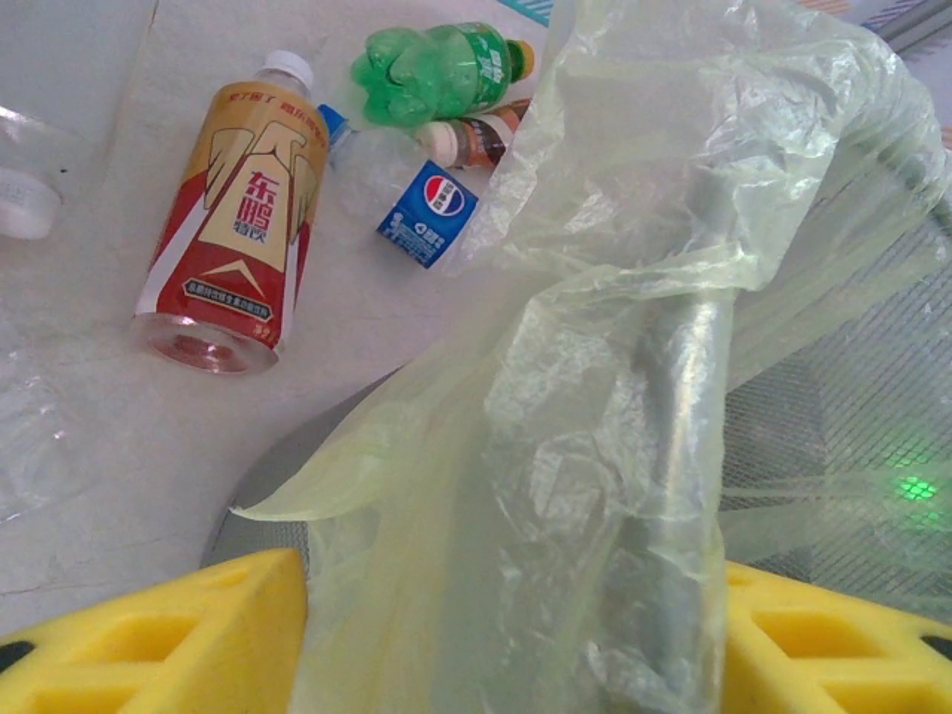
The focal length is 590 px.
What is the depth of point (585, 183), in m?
0.095
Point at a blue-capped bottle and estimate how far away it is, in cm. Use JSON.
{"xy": [391, 186], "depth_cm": 38.5}
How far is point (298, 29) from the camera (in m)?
0.394
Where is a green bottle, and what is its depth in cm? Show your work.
Pixel: (448, 70)
Endpoints: (439, 28), (446, 118)
Span in the image = √((446 - 439)² + (118 - 28)²) = 90 px
Actual span ≈ 6.2 cm
Distance from the camera = focal length · actual span / span in the image = 590 · 6.2 / 90 = 40.6 cm
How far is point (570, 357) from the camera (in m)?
0.078
